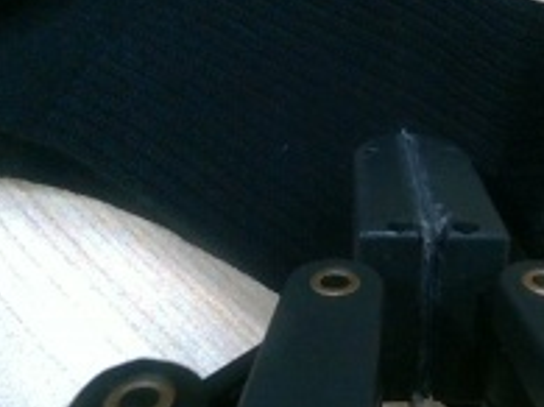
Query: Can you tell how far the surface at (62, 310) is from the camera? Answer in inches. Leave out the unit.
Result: 4.9
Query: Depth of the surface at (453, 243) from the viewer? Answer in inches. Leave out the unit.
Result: 2.9
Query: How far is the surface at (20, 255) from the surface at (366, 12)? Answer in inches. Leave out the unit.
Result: 3.3
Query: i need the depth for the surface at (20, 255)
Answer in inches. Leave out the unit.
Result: 5.1
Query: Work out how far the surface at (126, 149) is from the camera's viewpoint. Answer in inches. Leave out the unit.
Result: 4.3
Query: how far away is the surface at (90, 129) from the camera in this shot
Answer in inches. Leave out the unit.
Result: 4.4
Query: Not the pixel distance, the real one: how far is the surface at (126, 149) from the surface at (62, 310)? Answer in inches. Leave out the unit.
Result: 1.5
